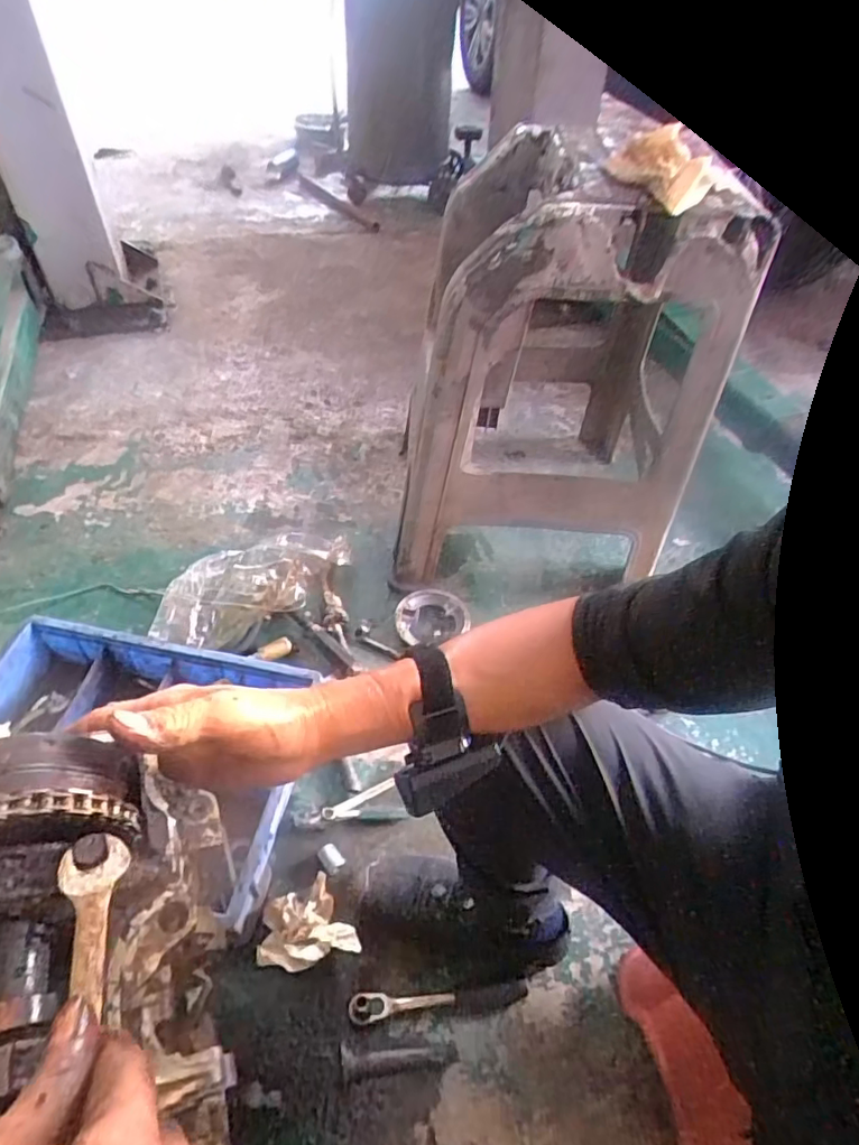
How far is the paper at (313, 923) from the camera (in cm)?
72.4
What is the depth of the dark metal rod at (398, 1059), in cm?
66.1
